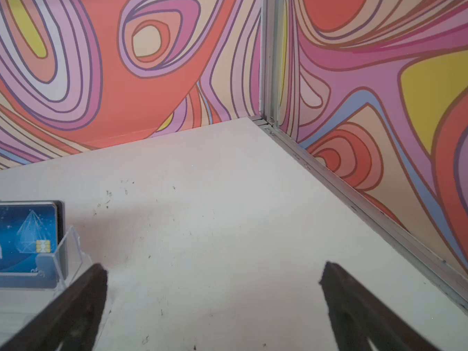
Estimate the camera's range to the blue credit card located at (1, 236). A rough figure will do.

About 169 mm.

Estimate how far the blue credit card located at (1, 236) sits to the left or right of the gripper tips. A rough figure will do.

150 mm to the left.

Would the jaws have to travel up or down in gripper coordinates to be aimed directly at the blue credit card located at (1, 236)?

Down.

